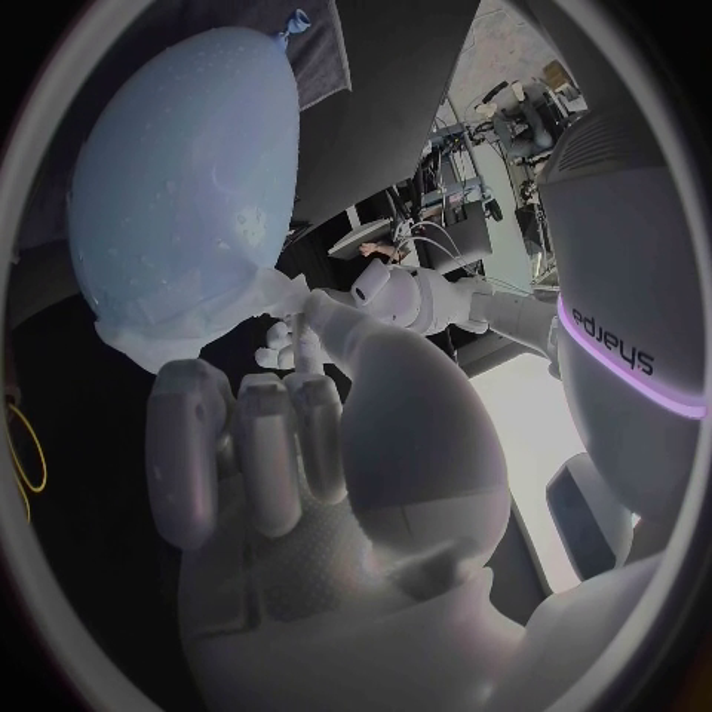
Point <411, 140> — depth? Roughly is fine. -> The camera is 33 cm from point <411, 140>.
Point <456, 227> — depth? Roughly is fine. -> The camera is 118 cm from point <456, 227>.
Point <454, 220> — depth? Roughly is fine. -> The camera is 117 cm from point <454, 220>.
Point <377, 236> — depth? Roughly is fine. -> The camera is 160 cm from point <377, 236>.
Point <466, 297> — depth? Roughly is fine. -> The camera is 40 cm from point <466, 297>.
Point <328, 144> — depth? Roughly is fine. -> The camera is 26 cm from point <328, 144>.
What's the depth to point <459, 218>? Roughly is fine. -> The depth is 116 cm.
